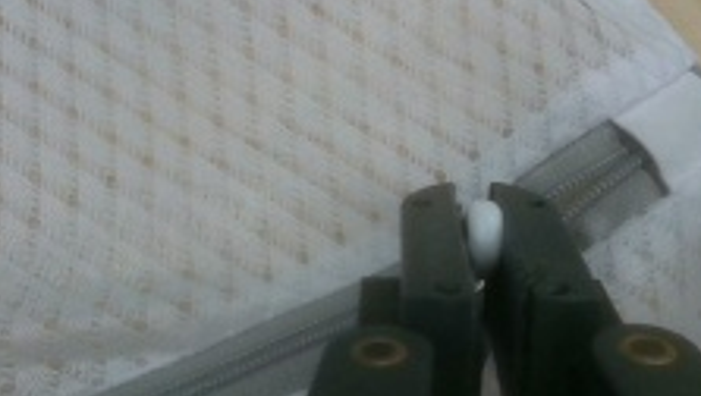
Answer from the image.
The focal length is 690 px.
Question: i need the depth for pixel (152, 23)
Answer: About 14.8 cm.

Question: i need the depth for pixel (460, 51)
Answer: About 14.9 cm.

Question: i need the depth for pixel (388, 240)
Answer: About 14.0 cm.

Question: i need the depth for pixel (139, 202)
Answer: About 14.0 cm.

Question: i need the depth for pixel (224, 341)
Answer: About 12.0 cm.

